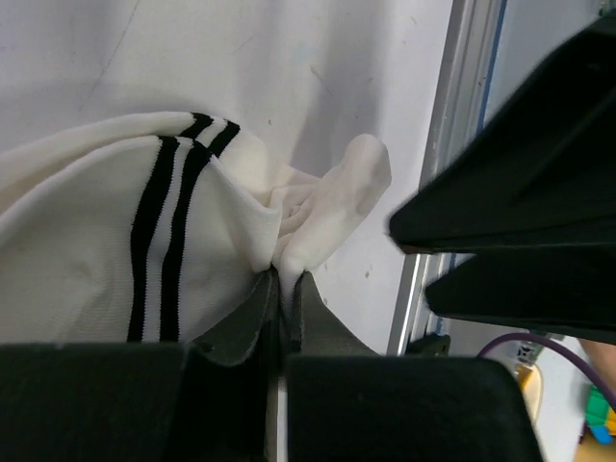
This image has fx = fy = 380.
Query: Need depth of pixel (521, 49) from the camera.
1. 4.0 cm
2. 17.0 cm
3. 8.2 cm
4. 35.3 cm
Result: 4. 35.3 cm
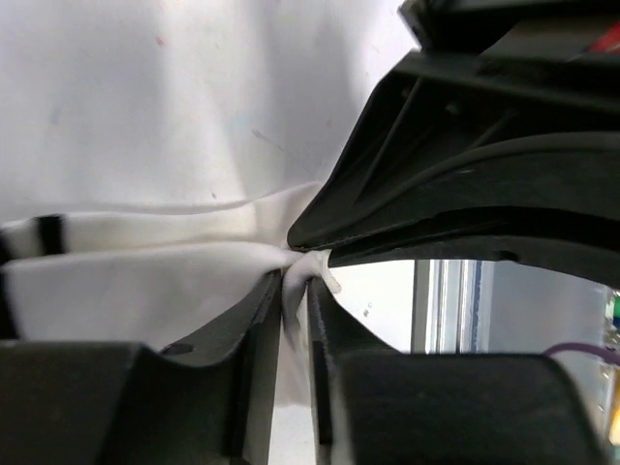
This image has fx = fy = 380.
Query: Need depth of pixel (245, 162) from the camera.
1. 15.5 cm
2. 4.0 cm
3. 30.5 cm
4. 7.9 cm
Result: 1. 15.5 cm
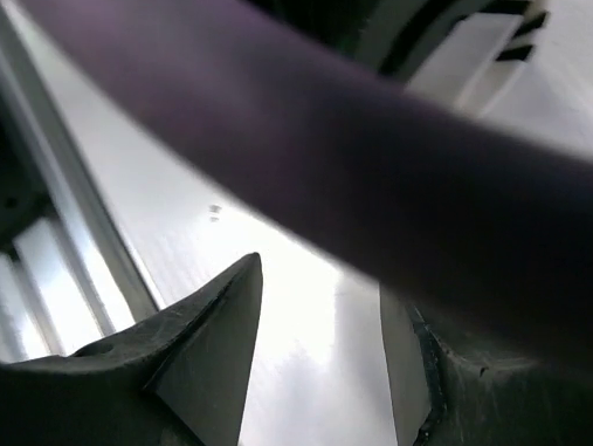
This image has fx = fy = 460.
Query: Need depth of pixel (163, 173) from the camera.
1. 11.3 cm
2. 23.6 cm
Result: 2. 23.6 cm
